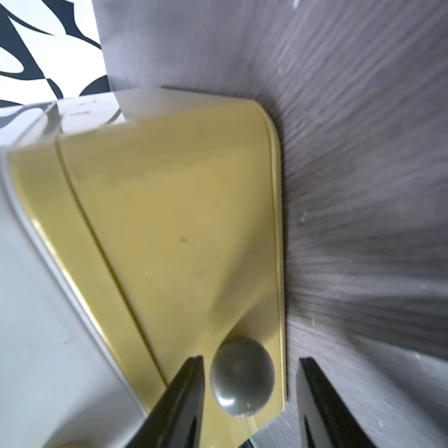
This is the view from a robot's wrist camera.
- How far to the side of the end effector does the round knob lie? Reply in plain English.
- Looks like 0.6 centimetres to the left.
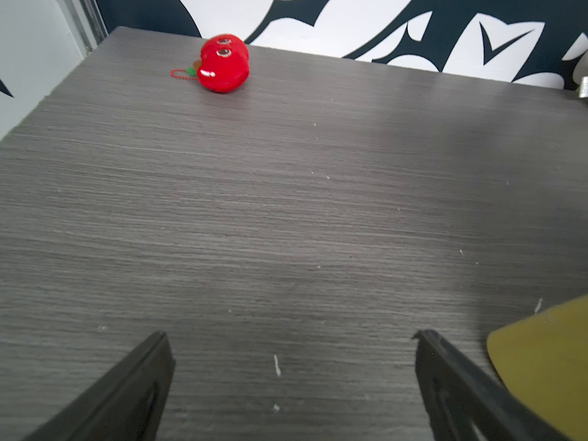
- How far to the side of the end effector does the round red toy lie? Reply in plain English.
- Looks like 6.8 centimetres to the left.
